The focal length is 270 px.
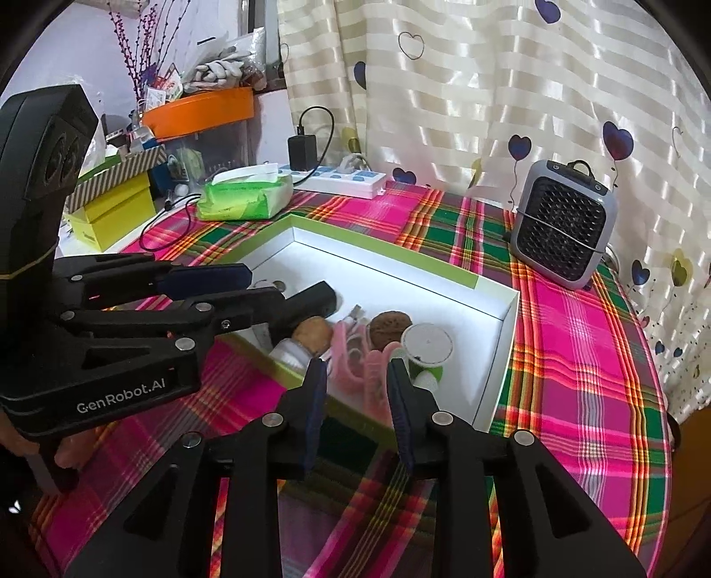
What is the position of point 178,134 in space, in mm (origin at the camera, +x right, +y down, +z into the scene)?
(-342, -317, 379)

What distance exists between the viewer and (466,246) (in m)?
0.311

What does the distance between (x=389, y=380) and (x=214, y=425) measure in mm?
121

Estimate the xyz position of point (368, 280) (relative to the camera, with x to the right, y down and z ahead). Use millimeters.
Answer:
(13, -16, 255)

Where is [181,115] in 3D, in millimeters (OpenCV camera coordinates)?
(-325, -343, 352)

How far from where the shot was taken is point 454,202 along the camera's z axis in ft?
1.383

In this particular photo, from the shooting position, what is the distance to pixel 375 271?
26.2 centimetres

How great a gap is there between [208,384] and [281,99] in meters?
0.585

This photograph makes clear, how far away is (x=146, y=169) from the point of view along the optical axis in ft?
1.142

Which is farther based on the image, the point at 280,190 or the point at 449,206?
the point at 449,206

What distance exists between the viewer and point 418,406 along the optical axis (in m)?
0.087

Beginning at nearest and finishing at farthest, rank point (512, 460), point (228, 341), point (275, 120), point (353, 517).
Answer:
point (512, 460) → point (353, 517) → point (228, 341) → point (275, 120)

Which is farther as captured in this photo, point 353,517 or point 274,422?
point 353,517

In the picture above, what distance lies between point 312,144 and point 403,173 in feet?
0.576

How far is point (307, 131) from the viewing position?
47.8 centimetres

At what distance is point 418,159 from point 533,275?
29.3 cm

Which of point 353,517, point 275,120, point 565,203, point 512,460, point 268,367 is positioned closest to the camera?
point 512,460

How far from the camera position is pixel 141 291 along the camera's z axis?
0.117 meters

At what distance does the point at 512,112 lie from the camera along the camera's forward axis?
0.288 meters

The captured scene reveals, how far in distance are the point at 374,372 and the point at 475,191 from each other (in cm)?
41.0

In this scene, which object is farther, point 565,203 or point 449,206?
point 449,206

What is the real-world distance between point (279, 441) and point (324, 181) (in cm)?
42.4

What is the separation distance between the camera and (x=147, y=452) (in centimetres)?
12.2
